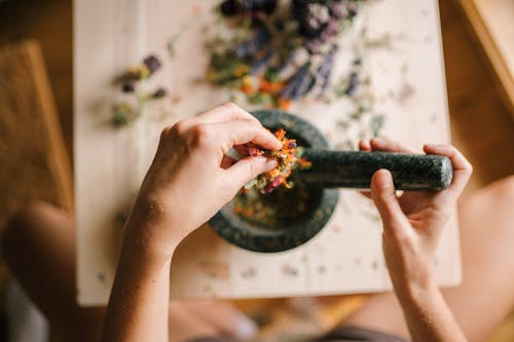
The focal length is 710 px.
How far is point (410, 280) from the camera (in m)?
0.598
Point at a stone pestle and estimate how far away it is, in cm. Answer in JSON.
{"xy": [369, 164], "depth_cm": 60.9}
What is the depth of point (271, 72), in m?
0.709
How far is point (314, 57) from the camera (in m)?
0.715
